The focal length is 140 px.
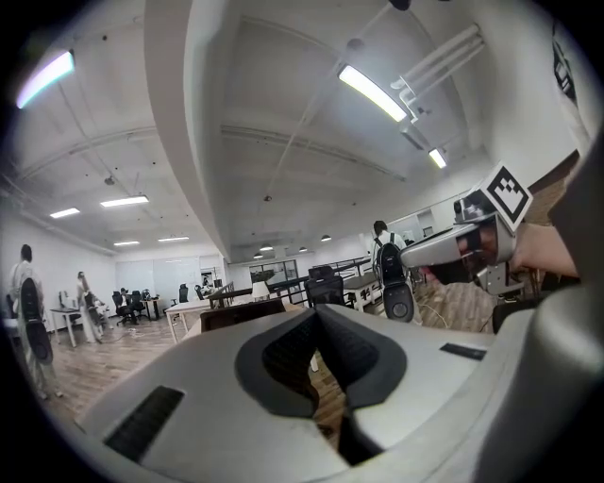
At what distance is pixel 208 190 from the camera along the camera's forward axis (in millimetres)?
1557

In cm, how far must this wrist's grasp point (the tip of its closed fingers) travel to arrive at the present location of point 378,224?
185.2

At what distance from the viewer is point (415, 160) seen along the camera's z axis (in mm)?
3082

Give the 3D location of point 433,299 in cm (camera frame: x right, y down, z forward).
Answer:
(228.3, 112.3, 201.0)

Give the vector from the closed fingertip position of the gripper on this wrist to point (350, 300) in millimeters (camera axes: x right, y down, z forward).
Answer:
(592, 851, 1834)

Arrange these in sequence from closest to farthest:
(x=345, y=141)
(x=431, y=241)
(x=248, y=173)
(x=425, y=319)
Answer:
1. (x=431, y=241)
2. (x=425, y=319)
3. (x=345, y=141)
4. (x=248, y=173)

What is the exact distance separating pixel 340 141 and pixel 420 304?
3.33 metres

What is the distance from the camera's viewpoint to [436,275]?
0.503ft

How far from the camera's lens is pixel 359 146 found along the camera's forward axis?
8.251 ft

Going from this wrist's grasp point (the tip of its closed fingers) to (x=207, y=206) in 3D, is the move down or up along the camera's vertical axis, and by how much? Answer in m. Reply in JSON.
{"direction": "up", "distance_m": 0.473}

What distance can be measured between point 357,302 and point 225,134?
123.53 inches

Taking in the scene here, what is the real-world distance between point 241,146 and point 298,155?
1136mm

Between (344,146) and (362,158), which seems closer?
(344,146)

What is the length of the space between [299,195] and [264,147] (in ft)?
6.66

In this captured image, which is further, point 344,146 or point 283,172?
point 283,172

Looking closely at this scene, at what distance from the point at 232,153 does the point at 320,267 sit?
2483mm

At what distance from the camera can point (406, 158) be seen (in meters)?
2.96

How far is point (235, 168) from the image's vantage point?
2555 mm

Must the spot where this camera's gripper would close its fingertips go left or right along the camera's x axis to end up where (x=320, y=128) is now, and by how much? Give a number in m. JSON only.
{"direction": "right", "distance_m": 0.170}

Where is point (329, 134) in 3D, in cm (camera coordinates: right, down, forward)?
(35.1, -180.8, 213.2)

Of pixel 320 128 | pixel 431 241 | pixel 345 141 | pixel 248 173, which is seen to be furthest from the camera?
pixel 248 173

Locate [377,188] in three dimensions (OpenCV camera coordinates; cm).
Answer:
(244.1, -180.7, 465.2)

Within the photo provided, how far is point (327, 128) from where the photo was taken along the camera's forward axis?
79.29 inches

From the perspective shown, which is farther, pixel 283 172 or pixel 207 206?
pixel 283 172

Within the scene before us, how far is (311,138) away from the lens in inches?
84.98

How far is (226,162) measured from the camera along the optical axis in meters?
2.33

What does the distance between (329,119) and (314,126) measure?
268mm
